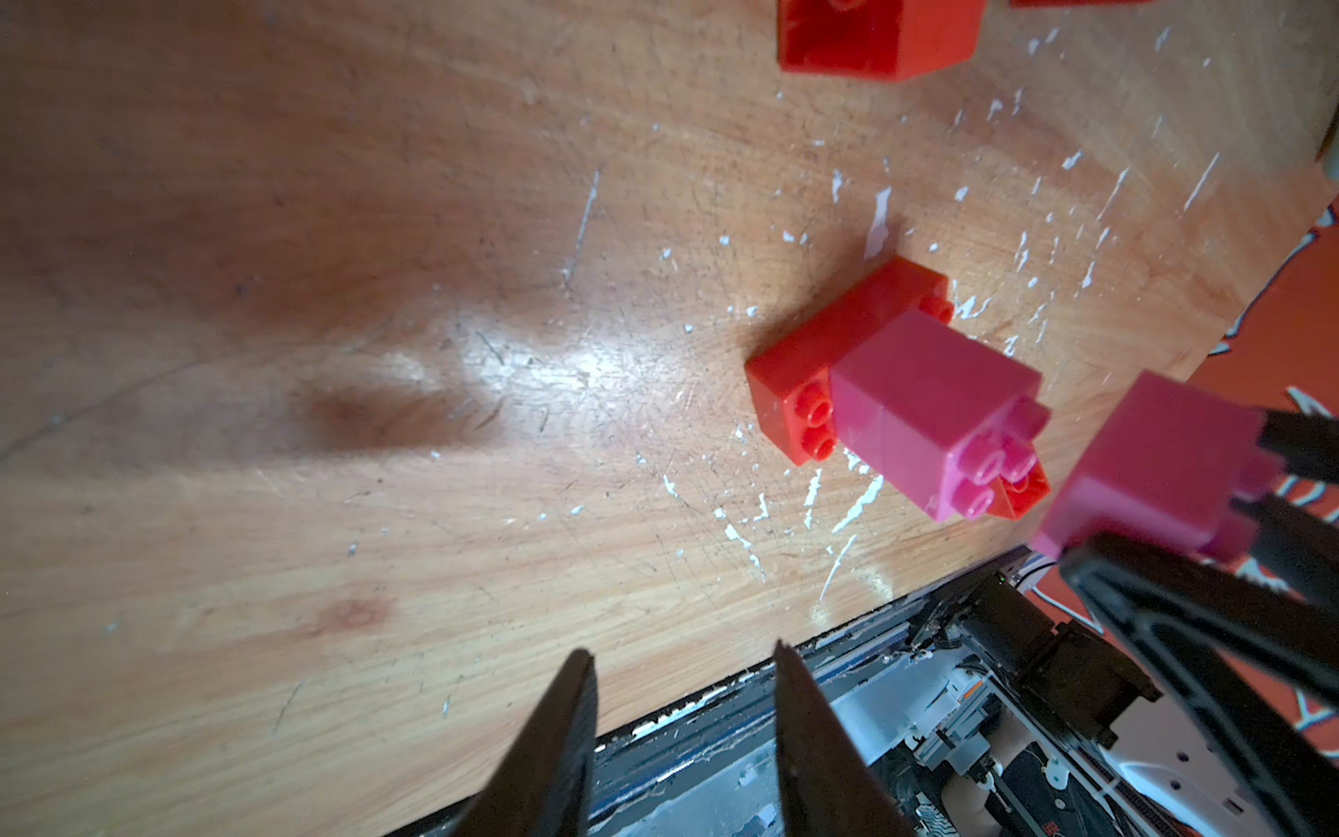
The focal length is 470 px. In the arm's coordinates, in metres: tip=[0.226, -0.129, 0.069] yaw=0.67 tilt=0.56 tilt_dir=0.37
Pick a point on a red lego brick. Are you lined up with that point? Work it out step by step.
Red lego brick: pixel (858, 39)
Where the gripper would land: (578, 495)
Error right in the image ≈ 0.056 m
Error up in the image ≈ 0.098 m
Image right, in the arm's axes = (cos(yaw), sin(yaw)) = (cos(0.67), sin(0.67)) = (0.784, 0.621)
Image up, in the arm's axes = (-sin(yaw), cos(yaw)) = (-0.621, 0.784)
Move = error right × image right + error up × image up = 0.056 × (0.784, 0.621) + 0.098 × (-0.621, 0.784) = (-0.017, 0.112) m
New position = tip + move = (0.226, -0.129) + (-0.017, 0.112) = (0.209, -0.017) m
Length of the move = √((-0.017)² + 0.112²) = 0.113 m
Lined up (within 0.02 m)? 0.113 ≥ 0.02, so no
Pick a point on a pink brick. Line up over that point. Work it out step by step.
Pink brick: pixel (936, 411)
Where the gripper would land: (578, 495)
Error right in the image ≈ 0.077 m
Error up in the image ≈ 0.028 m
Image right, in the arm's axes = (cos(yaw), sin(yaw)) = (cos(0.67), sin(0.67)) = (0.784, 0.621)
Image up, in the arm's axes = (-sin(yaw), cos(yaw)) = (-0.621, 0.784)
Move = error right × image right + error up × image up = 0.077 × (0.784, 0.621) + 0.028 × (-0.621, 0.784) = (0.043, 0.070) m
New position = tip + move = (0.226, -0.129) + (0.043, 0.070) = (0.269, -0.059) m
Length of the move = √(0.043² + 0.070²) = 0.082 m
Lined up before the move (within 0.02 m)? 0.082 ≥ 0.02, so no
